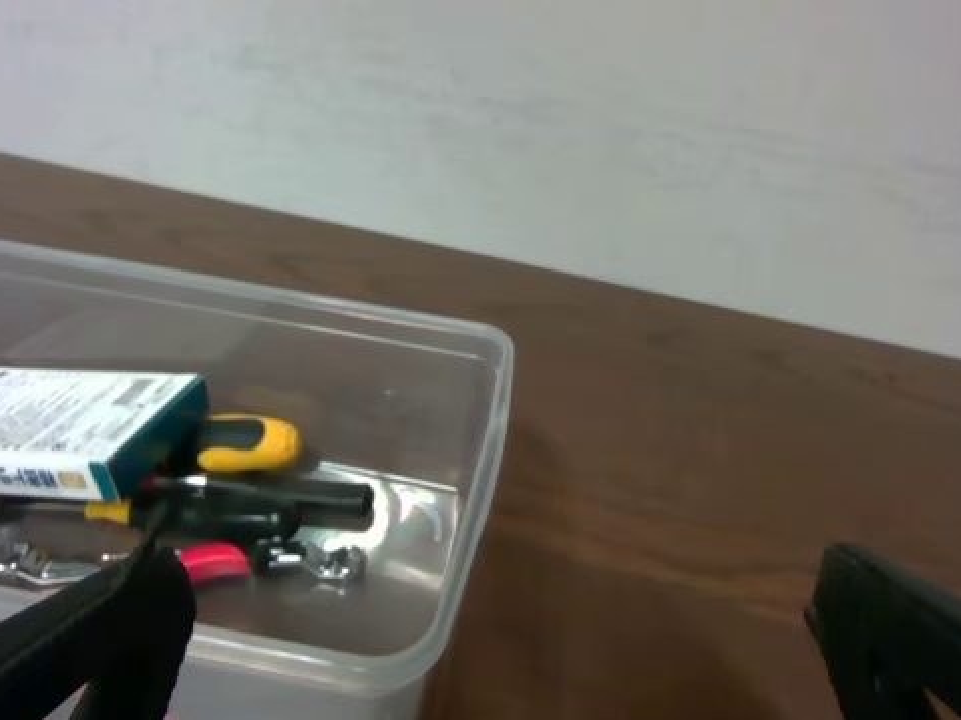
What about the container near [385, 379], within 3.9 inches of the jaw tips? Write 1 for yes and 0 for no.
Answer: 0
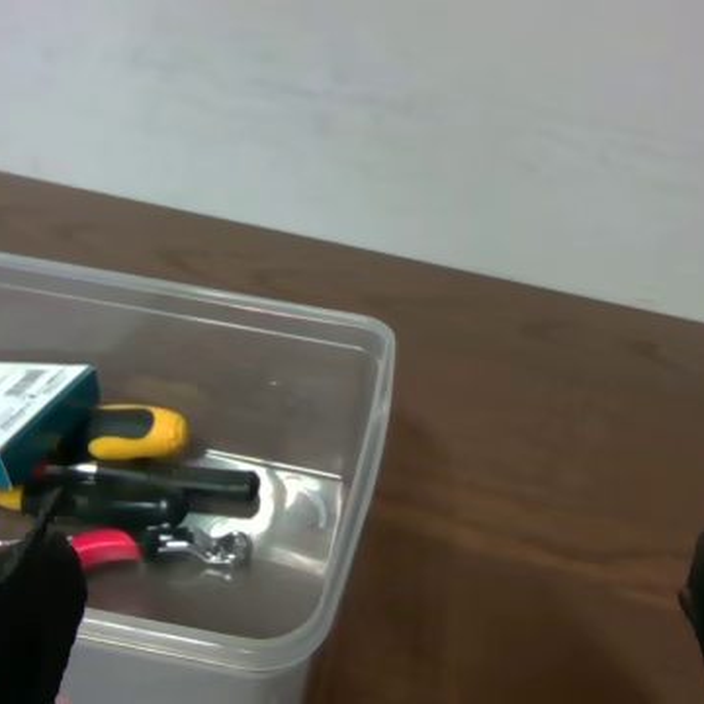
What about the container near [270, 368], within 5.8 inches of the jaw tips? Write 1 for yes and 0 for no.
Answer: 0
